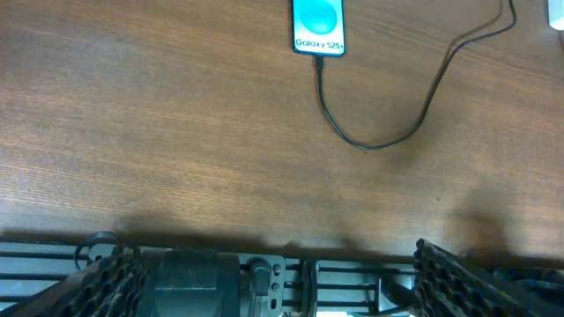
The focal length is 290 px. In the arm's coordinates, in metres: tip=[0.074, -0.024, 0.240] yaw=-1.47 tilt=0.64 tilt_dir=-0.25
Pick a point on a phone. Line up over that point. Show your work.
Phone: at (318, 16)
Going straight down, the gripper lands at: (226, 215)
Gap right in the image: about 0.113 m
Gap up in the image: about 0.273 m
Image right, in the arm's axes = (cos(yaw), sin(yaw)) = (cos(-1.47), sin(-1.47)) = (0.101, -0.995)
Image up, in the arm's axes = (-sin(yaw), cos(yaw)) = (0.995, 0.101)
Move = gap right * image right + gap up * image up = 0.113 * (0.101, -0.995) + 0.273 * (0.995, 0.101) = (0.283, -0.085) m
Target = tip + move = (0.074, -0.024) + (0.283, -0.085) = (0.357, -0.109) m
Distance to move = sqrt(0.283^2 + (-0.085)^2) = 0.295 m
Lined up to begin with (within 0.02 m)? 0.295 >= 0.02, so no
